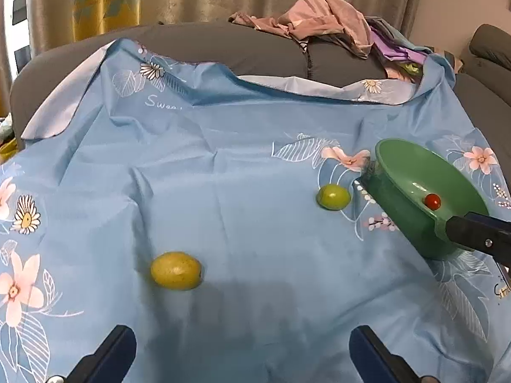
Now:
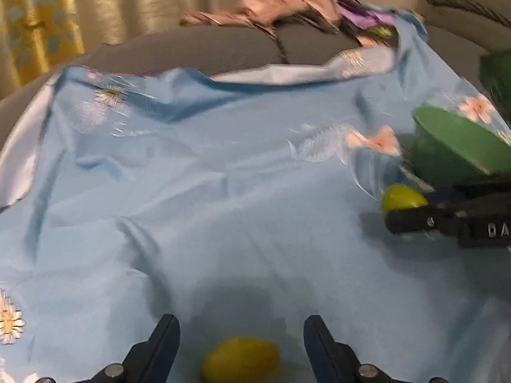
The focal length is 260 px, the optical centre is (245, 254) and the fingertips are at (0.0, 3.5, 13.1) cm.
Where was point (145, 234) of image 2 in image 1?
[145, 182]
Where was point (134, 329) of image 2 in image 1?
[118, 237]
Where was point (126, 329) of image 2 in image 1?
[113, 236]
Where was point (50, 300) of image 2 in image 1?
[65, 209]
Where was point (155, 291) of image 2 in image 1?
[139, 217]
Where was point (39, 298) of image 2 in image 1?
[56, 207]
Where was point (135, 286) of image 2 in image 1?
[127, 209]
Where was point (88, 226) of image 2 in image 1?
[106, 166]
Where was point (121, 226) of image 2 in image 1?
[131, 171]
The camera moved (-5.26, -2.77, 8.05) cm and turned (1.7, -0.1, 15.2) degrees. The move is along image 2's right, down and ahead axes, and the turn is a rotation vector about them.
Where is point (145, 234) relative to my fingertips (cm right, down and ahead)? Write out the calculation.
In image 1: (145, 182)
Lens distortion: too large to triangulate
Depth: about 21.9 cm
Right of the camera: about -9.0 cm
Down from the camera: about -1.8 cm
From the fingertips = (right, down, depth) - fingertips = (-9.0, -1.8, 21.9) - (0.0, 3.5, 13.1) = (-9.0, -5.3, 8.8) cm
Between the fingers? no
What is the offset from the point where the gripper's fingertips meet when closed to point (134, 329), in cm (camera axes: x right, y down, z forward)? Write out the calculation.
In image 1: (118, 237)
Lens distortion: too large to triangulate
Depth: about 15.2 cm
Right of the camera: about -7.2 cm
Down from the camera: about 4.9 cm
From the fingertips = (right, down, depth) - fingertips = (-7.2, 4.9, 15.2) - (0.0, 3.5, 13.1) = (-7.2, 1.4, 2.1) cm
Between the fingers? no
